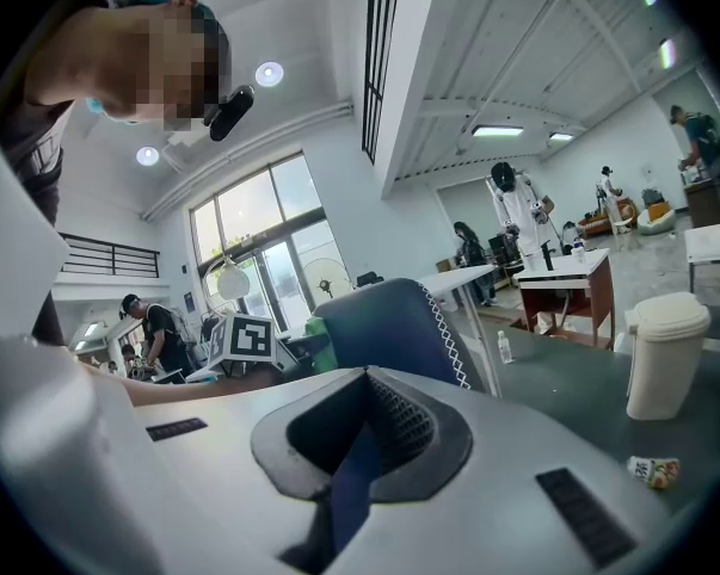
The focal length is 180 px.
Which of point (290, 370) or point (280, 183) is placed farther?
point (280, 183)

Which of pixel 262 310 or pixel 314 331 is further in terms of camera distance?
pixel 262 310

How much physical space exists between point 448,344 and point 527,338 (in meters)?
1.465

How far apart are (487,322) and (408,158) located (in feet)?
9.242

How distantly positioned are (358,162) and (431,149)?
1.543 m

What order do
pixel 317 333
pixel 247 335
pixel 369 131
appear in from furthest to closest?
1. pixel 369 131
2. pixel 317 333
3. pixel 247 335

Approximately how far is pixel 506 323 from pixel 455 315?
110.5 cm

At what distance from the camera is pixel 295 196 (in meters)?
3.611

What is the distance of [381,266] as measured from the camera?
11.087 ft

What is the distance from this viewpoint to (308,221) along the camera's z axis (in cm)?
359.8

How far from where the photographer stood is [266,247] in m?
3.615

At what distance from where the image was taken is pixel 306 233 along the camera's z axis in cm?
365.3

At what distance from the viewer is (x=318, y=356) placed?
11.78 inches

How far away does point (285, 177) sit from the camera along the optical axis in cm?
361.2

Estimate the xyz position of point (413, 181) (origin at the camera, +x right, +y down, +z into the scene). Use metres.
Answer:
(1.122, -2.215, 3.380)

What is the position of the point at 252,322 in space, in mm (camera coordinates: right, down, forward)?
(-142, 47, 219)

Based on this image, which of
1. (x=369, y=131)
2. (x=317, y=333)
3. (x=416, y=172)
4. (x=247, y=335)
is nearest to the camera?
(x=247, y=335)

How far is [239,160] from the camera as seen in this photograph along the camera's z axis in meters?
3.211

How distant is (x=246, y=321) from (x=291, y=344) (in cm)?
7.4

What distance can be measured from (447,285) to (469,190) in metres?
4.368

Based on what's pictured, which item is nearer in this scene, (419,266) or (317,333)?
(317,333)

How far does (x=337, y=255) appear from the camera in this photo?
363.7cm

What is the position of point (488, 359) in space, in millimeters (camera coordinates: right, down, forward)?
(486, 278, 577)
